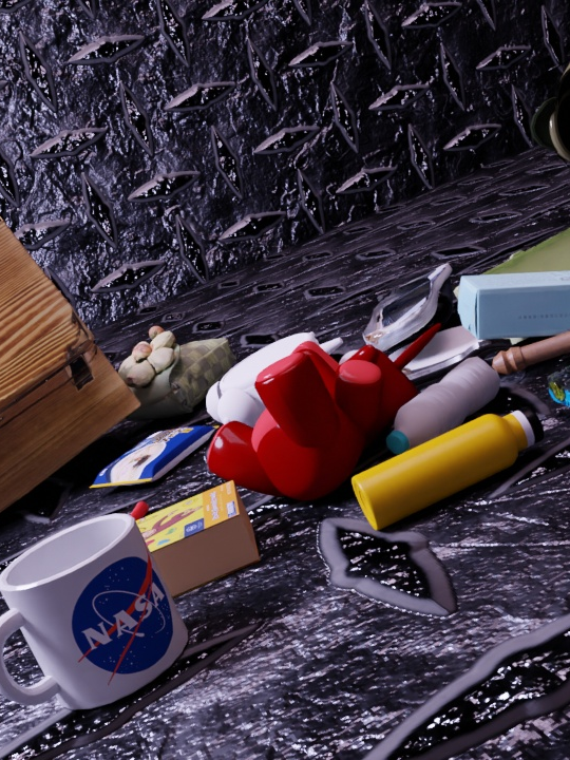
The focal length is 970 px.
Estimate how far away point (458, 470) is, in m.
0.69
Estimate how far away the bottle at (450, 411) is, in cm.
84.2
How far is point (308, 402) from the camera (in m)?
0.79
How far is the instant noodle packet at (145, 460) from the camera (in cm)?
108.3
